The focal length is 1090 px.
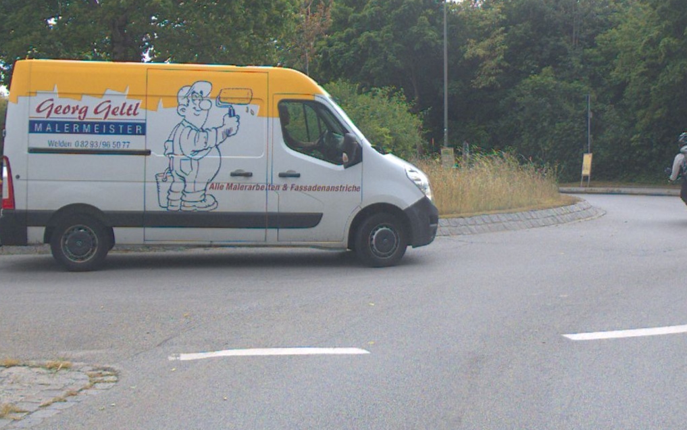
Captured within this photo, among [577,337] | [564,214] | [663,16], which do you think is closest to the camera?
[577,337]

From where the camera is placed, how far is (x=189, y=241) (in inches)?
529

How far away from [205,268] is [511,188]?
886cm

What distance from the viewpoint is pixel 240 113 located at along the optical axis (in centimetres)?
1337

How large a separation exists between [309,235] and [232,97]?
74.0 inches

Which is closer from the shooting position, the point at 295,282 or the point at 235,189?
the point at 295,282

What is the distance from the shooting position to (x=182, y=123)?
43.6ft

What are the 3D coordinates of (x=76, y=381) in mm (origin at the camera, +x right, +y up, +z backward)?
(-1787, -1059, -7439)

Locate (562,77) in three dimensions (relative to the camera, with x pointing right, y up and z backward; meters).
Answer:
(9.35, 5.59, -46.10)

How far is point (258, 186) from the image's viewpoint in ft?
44.0

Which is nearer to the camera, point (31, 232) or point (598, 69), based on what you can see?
point (31, 232)

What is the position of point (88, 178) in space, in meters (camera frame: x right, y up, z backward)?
(-3.07, 0.42, -13.21)

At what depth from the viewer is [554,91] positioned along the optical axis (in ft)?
145

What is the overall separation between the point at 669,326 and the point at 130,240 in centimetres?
670

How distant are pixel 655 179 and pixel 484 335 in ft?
112

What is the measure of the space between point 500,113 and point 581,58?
5.21 m

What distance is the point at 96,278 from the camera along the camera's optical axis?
12.7m

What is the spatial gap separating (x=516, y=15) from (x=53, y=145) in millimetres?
37470

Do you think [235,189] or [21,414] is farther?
[235,189]

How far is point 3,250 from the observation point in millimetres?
15583

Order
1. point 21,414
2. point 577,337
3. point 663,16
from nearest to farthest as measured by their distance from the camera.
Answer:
point 21,414 < point 577,337 < point 663,16

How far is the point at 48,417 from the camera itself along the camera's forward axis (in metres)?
6.50

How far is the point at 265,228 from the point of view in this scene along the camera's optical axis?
13.5 meters
